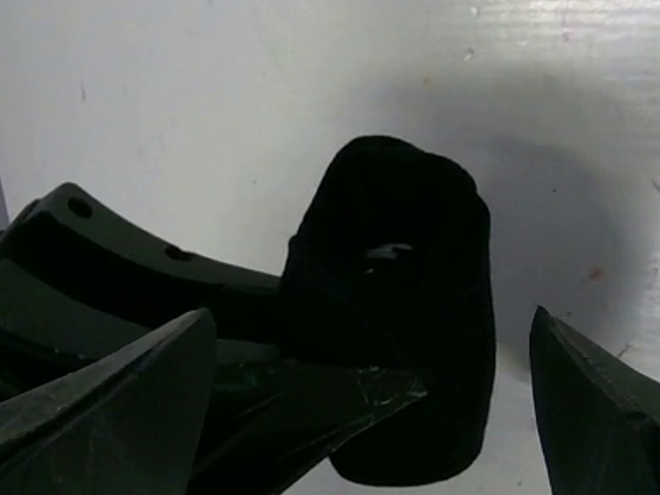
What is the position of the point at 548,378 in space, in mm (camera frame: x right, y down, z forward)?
(42, 26, 126)

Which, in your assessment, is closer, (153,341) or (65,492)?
(65,492)

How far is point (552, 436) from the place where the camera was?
0.123 meters

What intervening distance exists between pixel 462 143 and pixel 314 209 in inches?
2.96

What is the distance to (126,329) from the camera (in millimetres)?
185

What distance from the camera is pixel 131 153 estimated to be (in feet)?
1.438

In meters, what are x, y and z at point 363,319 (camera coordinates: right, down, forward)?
(0.009, 0.019, 0.181)

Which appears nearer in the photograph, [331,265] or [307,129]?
[331,265]

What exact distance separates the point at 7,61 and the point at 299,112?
0.374m

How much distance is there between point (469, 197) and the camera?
180mm

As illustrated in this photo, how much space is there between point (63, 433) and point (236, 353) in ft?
0.340

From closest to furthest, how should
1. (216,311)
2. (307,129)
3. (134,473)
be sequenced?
(134,473) < (216,311) < (307,129)

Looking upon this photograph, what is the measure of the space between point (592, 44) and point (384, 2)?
88 mm

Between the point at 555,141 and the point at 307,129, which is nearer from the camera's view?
the point at 555,141

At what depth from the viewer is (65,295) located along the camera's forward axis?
0.600ft

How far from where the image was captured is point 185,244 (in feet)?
1.355

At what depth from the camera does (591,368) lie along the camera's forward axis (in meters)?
0.103

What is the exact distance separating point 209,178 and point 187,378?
25.2 cm

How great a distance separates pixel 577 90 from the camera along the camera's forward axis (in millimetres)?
201

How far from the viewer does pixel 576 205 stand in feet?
0.691

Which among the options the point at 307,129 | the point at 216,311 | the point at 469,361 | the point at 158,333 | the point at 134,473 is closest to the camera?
the point at 134,473

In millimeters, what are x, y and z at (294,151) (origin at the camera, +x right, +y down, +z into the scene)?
(-16, -45, 314)
